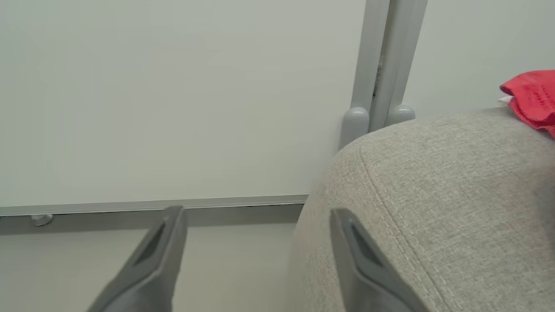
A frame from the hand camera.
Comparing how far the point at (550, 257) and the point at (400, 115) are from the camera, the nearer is the point at (550, 257).
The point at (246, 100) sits 55.4 cm from the camera.
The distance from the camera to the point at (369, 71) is 55.8 cm.
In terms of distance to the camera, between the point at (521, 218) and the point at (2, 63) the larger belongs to the point at (2, 63).
